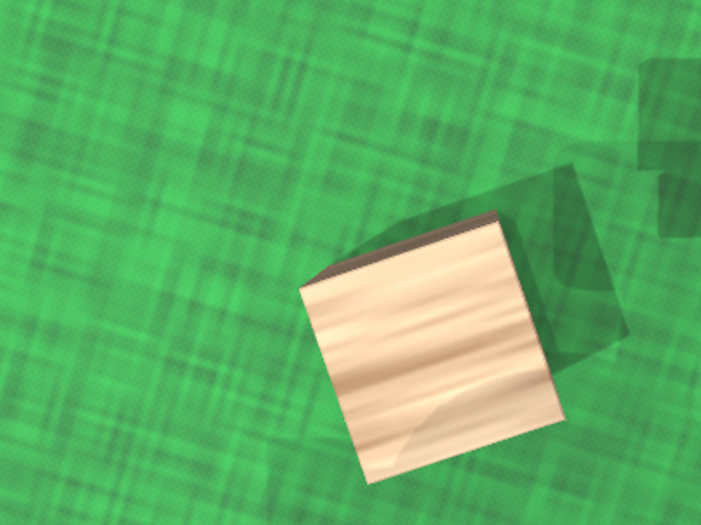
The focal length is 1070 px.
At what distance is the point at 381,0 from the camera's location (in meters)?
0.284

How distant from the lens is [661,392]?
286 millimetres

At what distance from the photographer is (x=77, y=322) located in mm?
304

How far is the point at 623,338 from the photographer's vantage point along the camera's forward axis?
28.6 centimetres

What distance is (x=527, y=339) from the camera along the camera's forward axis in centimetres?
24.1

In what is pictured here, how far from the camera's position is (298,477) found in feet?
0.987

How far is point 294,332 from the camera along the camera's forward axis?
297 millimetres

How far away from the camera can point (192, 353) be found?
30.1 centimetres

